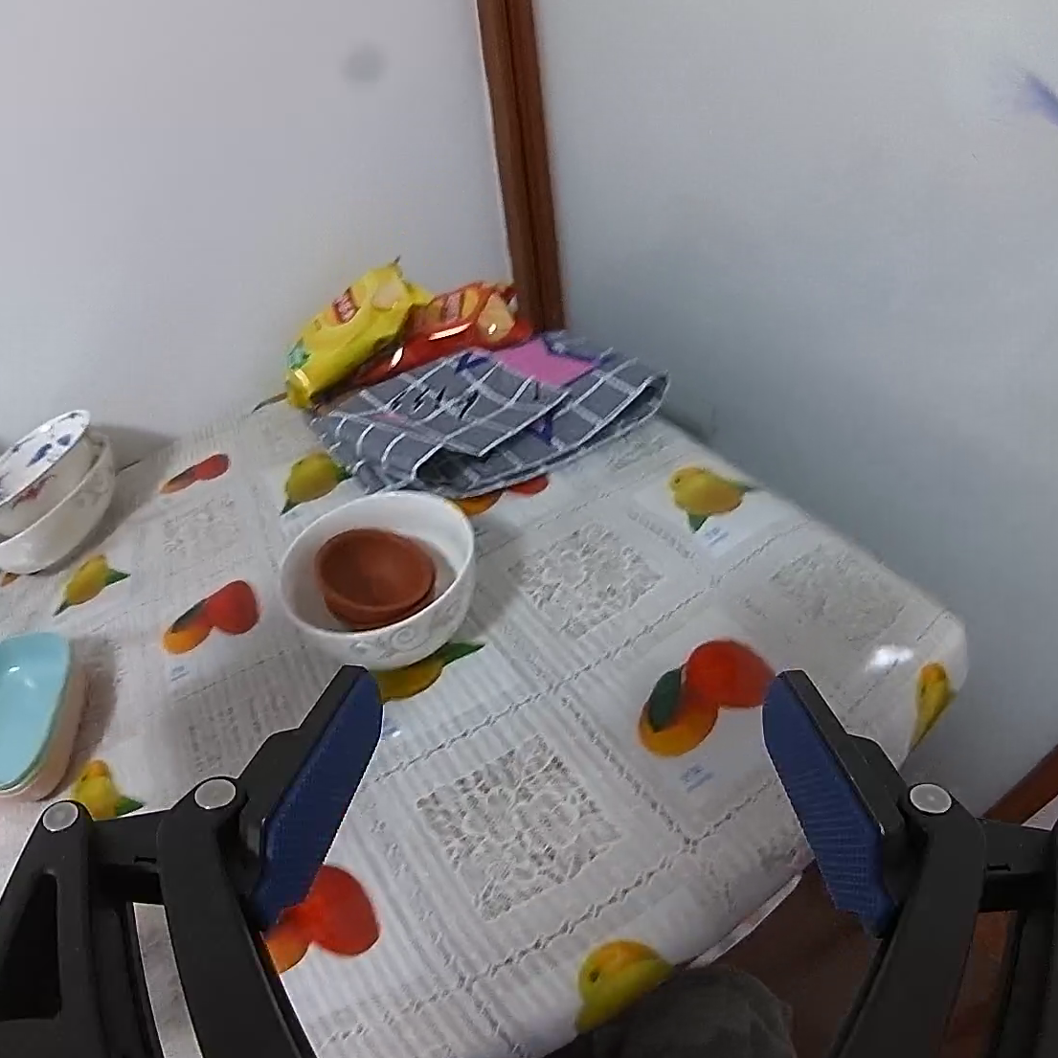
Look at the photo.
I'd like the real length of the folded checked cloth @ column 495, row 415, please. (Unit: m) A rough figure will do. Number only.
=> 0.27
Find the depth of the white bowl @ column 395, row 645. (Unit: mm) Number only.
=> 298
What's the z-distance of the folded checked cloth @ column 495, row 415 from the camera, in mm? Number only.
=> 500
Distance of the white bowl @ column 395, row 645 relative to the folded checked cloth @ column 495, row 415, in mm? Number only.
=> 257
